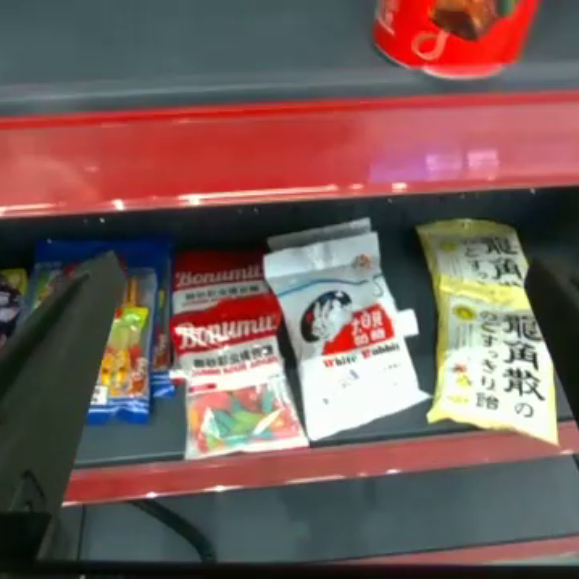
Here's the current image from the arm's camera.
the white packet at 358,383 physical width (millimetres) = 121
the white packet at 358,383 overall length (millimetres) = 209
